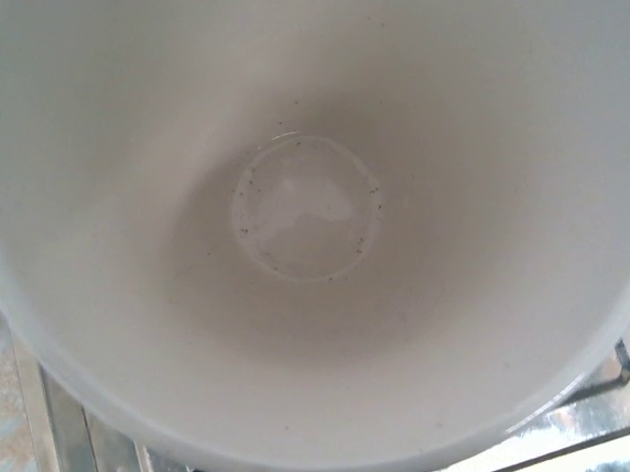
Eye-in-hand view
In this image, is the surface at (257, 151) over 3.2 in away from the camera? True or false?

True

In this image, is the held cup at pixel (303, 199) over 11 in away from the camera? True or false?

False

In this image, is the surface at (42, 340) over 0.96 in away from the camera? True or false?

True

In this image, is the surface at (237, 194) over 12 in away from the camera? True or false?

False

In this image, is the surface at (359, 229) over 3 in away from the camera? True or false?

True

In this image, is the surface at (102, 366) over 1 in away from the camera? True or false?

True

